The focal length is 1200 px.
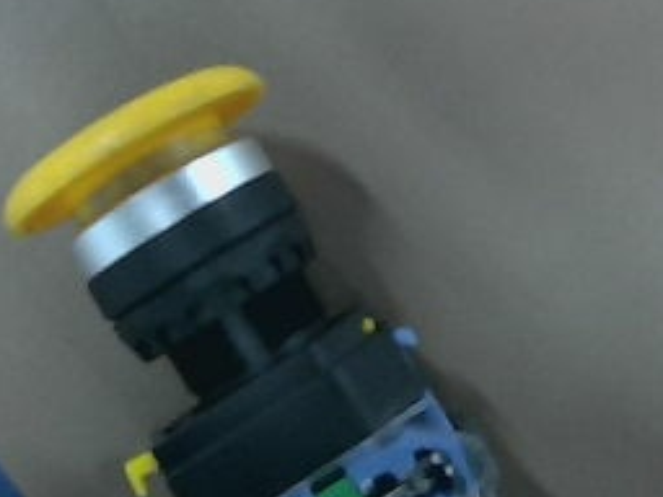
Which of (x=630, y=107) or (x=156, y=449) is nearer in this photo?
(x=156, y=449)

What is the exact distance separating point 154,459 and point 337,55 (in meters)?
0.067

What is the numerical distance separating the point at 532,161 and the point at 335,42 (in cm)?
3.5

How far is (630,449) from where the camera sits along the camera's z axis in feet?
0.584

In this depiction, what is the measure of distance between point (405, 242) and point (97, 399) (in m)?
0.051

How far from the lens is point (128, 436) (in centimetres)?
18.1

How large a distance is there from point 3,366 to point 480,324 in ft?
0.233

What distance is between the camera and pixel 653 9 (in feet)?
0.598

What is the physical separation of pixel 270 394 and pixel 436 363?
40 mm

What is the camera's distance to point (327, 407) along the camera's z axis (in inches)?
5.82

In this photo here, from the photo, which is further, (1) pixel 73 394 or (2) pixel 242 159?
(1) pixel 73 394

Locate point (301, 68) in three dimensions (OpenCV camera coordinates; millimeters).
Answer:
(-5, -28, 184)

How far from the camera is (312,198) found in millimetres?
182

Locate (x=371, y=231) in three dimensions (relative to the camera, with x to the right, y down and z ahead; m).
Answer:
(0.006, -0.003, 0.182)

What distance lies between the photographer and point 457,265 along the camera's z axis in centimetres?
18.1

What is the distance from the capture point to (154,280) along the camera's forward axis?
148 mm

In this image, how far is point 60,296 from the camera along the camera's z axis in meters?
0.183

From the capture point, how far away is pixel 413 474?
0.491ft

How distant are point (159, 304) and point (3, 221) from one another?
0.046 metres

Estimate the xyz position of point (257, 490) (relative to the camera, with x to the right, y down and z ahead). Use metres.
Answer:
(-0.009, 0.029, 0.147)

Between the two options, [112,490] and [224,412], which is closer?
[224,412]
